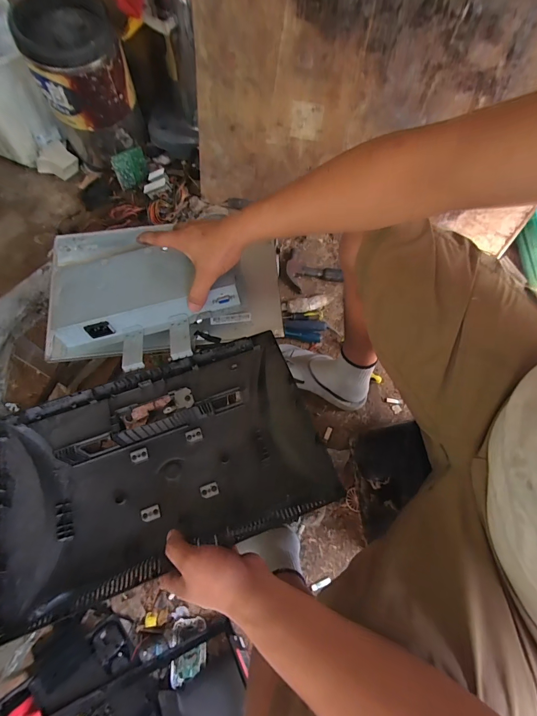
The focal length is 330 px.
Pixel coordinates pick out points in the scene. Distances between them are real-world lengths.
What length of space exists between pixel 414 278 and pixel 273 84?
750 mm

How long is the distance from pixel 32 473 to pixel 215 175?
93.3cm

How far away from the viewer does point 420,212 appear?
32.9 centimetres

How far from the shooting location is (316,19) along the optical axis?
74.1 cm

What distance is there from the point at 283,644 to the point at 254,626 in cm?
2.8

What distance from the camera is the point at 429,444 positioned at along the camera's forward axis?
1.435ft

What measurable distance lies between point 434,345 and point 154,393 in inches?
14.36

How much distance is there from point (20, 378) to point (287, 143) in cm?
93.6

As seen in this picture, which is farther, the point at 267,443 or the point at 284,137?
the point at 284,137

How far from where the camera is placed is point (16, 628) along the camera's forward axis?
324 millimetres

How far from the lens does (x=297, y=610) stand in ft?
0.966

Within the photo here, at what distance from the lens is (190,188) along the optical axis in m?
1.100

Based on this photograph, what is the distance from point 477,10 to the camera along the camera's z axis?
0.652m

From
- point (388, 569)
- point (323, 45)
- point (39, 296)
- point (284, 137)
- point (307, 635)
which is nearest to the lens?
point (307, 635)

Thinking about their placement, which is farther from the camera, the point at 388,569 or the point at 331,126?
the point at 331,126

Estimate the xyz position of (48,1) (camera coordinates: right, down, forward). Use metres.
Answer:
(-0.594, -0.961, 0.897)

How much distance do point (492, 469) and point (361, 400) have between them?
0.475m

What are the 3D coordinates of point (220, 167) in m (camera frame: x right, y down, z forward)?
(-0.144, -0.570, 0.993)

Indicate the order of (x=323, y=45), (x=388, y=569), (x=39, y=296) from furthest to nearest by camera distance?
(x=323, y=45), (x=39, y=296), (x=388, y=569)

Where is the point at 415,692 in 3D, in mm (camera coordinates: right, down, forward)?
(108, 245, 244)

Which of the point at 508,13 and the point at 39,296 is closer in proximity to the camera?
the point at 39,296

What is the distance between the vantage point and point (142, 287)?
17.73 inches

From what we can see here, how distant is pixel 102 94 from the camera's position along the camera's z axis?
2.971ft
